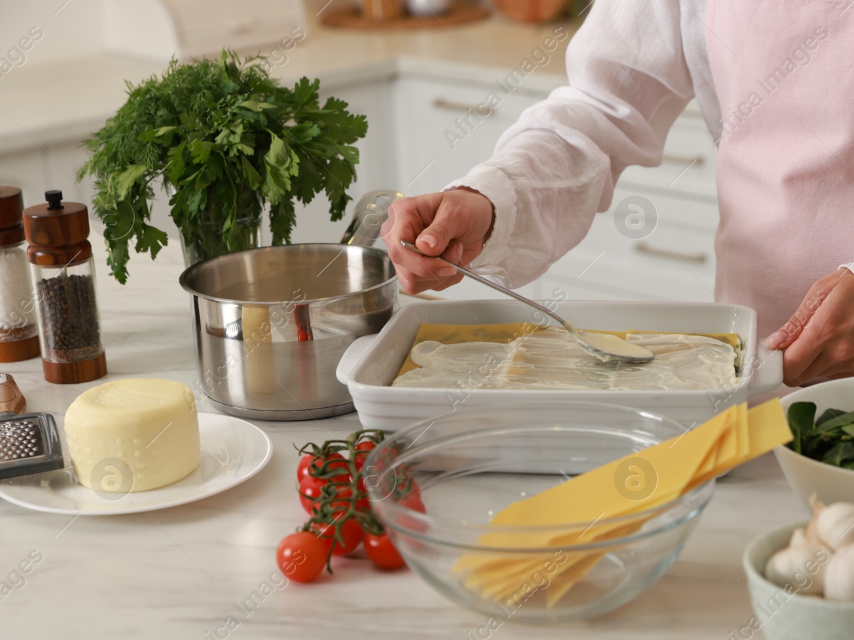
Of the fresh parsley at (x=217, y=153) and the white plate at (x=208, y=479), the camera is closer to the white plate.
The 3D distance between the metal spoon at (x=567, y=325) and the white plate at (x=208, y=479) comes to thirty centimetres.
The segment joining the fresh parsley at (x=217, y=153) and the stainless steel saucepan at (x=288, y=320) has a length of twenty-one centimetres.
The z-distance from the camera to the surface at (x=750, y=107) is one hundred thirty-four centimetres.
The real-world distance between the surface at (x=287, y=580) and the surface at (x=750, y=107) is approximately sixty centimetres.
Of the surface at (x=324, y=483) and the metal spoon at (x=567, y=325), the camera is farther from the metal spoon at (x=567, y=325).
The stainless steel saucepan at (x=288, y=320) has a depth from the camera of one hundred sixteen centimetres.
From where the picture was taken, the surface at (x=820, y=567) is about eighty-six centimetres away.
